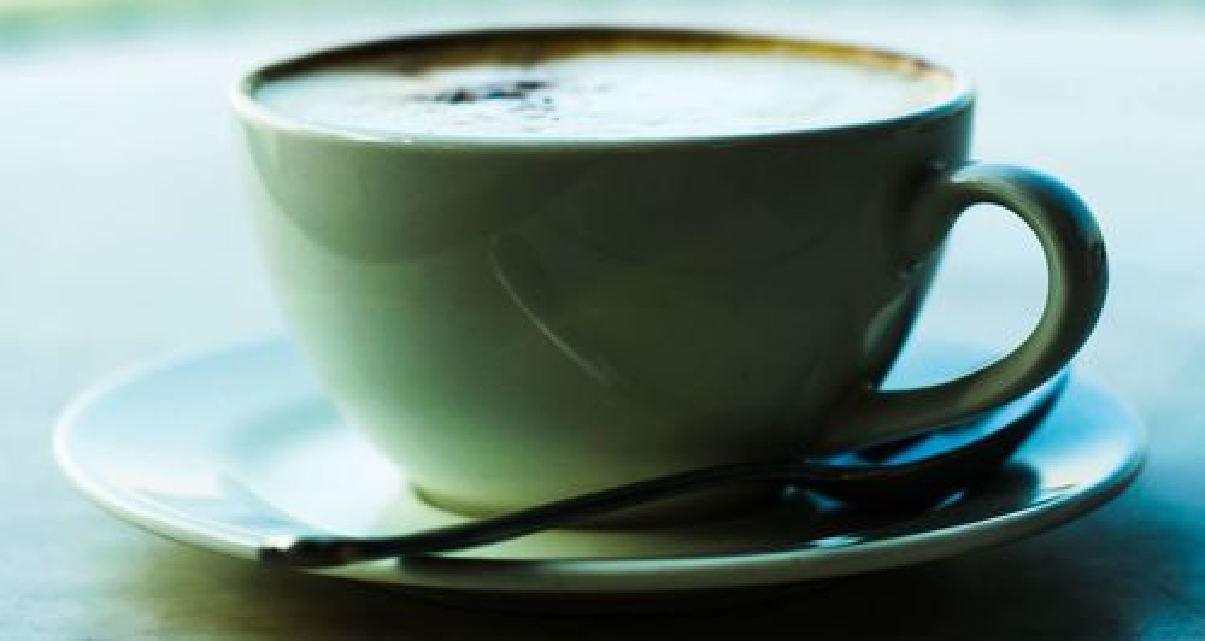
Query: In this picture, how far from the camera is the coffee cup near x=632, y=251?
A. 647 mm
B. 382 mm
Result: B. 382 mm
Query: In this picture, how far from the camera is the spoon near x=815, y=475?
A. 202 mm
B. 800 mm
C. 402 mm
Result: C. 402 mm
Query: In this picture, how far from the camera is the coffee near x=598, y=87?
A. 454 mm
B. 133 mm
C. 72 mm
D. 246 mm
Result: A. 454 mm
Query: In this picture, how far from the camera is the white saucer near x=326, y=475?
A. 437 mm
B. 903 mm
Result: A. 437 mm
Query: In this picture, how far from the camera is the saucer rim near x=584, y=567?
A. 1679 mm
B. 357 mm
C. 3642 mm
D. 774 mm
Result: B. 357 mm
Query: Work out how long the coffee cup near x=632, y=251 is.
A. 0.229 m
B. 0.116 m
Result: B. 0.116 m
